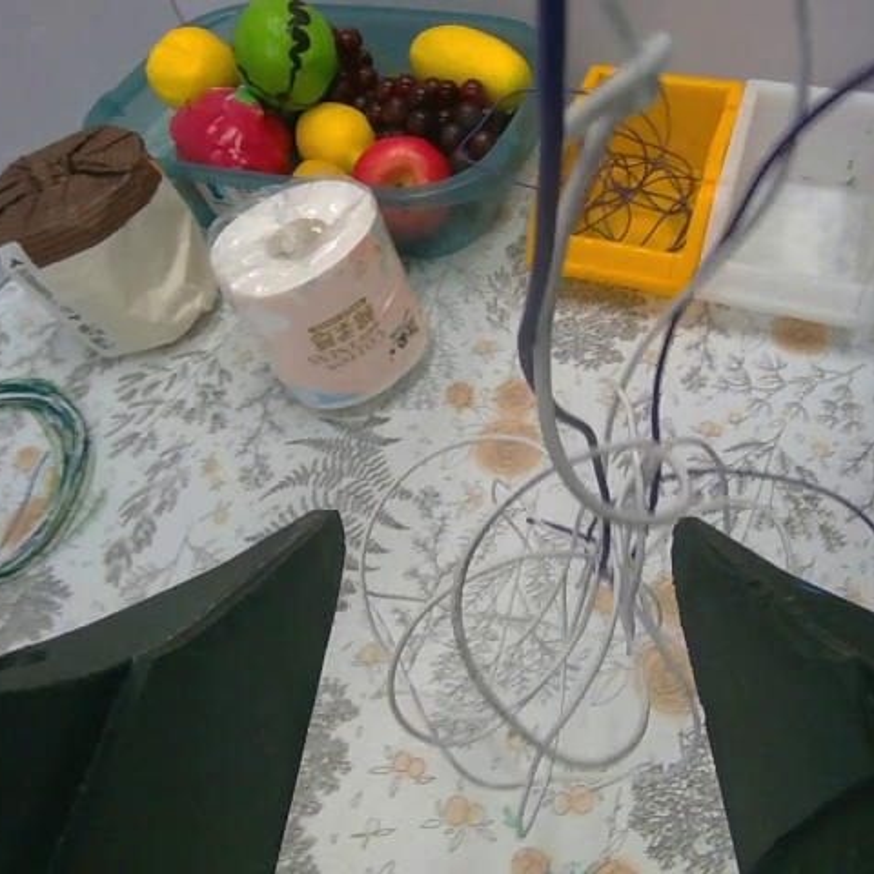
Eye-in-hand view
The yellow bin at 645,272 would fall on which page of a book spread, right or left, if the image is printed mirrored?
left
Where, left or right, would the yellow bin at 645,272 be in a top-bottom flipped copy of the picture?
right
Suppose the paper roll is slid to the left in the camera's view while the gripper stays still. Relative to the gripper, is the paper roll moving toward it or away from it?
away from it
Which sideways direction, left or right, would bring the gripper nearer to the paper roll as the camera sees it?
left
